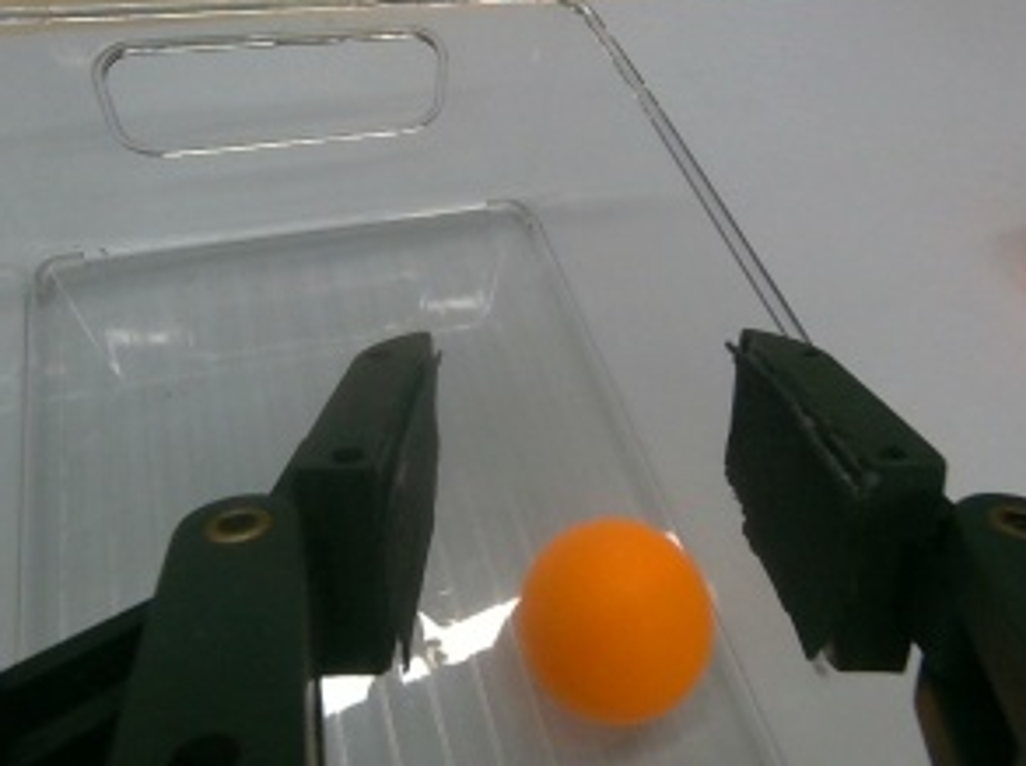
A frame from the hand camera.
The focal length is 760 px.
<question>Quick one: is the orange ball at (618, 603) under 3.8 inches wide?</question>
<answer>yep</answer>
<question>Please tell me the depth of the orange ball at (618, 603) as seen from the camera. Reply in plain English.</question>
<answer>I'd say 5.8 inches.</answer>
